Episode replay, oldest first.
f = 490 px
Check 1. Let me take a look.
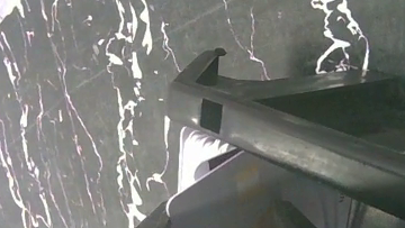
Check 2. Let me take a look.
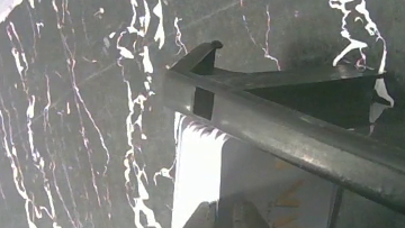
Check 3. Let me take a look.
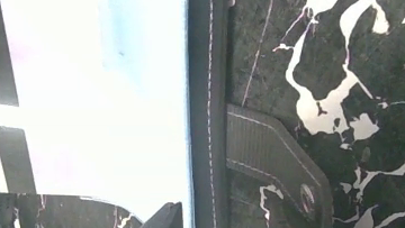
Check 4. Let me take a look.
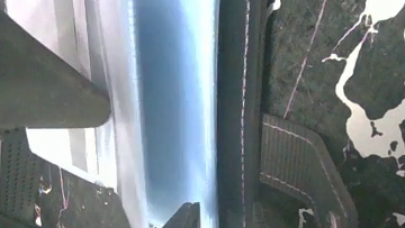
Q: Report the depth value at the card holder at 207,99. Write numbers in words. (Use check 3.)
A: sixteen centimetres
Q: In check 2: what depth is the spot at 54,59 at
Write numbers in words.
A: thirty-five centimetres
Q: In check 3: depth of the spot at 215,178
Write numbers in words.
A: seventeen centimetres
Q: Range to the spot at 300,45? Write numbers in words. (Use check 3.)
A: thirteen centimetres
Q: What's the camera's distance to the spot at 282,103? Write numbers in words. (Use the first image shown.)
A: thirteen centimetres
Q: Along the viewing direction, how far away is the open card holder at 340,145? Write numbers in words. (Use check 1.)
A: ten centimetres
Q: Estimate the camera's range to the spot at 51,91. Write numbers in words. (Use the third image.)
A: eighteen centimetres
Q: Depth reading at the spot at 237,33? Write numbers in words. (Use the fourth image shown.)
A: fourteen centimetres
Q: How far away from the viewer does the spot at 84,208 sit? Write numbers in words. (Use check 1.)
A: thirty-four centimetres
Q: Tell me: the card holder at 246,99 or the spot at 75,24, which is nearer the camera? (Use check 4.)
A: the card holder at 246,99
